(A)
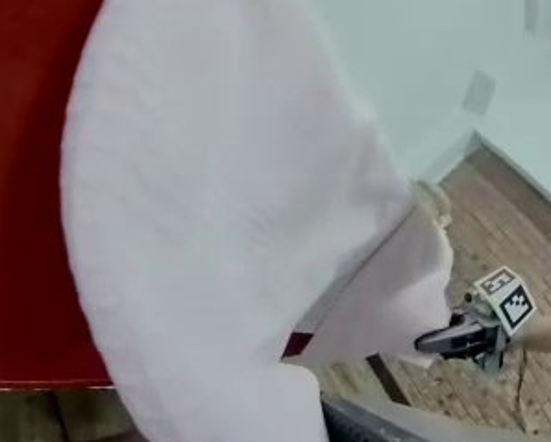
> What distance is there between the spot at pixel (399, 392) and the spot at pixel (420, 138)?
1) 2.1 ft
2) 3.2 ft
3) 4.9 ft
3
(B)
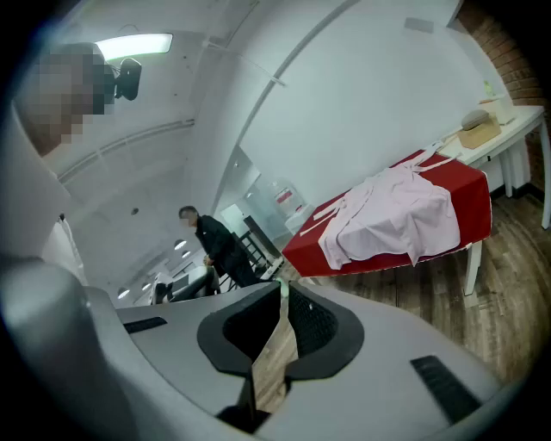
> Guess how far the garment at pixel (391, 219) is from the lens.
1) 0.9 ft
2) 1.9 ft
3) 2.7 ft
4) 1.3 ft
4
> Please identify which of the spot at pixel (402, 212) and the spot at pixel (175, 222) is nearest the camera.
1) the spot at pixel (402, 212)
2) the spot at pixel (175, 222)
1
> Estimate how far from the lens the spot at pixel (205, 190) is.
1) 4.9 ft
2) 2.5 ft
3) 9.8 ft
3
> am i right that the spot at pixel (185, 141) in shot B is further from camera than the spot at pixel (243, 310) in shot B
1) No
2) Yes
2
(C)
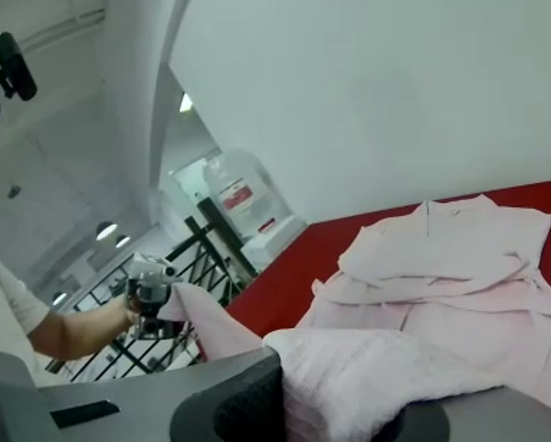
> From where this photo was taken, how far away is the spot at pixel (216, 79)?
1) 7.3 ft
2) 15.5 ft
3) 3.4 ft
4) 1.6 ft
3
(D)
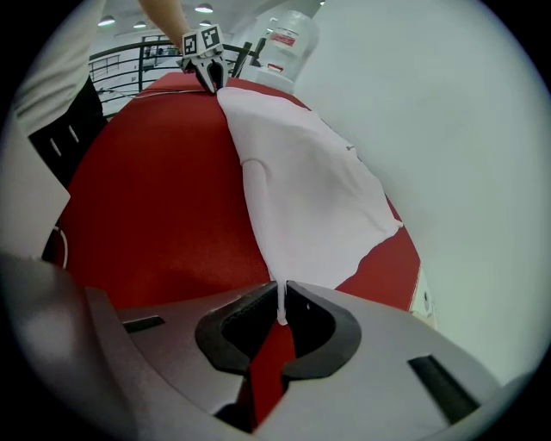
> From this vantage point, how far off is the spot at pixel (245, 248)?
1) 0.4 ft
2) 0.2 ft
1
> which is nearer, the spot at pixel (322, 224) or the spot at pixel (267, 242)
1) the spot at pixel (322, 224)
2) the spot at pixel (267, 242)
2
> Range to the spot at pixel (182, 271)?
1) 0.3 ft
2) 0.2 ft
1
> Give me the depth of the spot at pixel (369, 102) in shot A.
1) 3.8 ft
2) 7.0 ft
1
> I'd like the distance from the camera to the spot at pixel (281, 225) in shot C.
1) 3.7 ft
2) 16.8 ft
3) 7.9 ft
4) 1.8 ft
1
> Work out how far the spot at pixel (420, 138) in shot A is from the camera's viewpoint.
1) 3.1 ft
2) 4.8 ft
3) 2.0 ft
2
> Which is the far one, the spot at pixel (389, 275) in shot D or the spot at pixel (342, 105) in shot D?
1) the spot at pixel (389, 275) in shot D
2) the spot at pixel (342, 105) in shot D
2
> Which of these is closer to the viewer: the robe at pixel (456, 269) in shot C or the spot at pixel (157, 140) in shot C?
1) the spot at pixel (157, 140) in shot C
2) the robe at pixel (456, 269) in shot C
2
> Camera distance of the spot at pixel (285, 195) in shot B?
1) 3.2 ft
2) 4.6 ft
2
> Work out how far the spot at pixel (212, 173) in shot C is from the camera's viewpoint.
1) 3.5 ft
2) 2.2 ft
1
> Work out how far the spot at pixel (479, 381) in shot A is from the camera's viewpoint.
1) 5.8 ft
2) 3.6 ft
2
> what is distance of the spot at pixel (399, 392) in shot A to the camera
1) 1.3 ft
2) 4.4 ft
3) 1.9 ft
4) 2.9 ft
2
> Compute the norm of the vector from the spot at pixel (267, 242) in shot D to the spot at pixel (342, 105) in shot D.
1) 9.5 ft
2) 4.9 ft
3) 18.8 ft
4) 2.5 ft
4
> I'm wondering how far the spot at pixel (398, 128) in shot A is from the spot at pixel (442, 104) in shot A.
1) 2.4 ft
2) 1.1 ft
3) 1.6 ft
2
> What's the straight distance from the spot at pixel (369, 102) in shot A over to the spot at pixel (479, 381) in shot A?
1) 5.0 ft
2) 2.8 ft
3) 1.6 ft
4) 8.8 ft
1
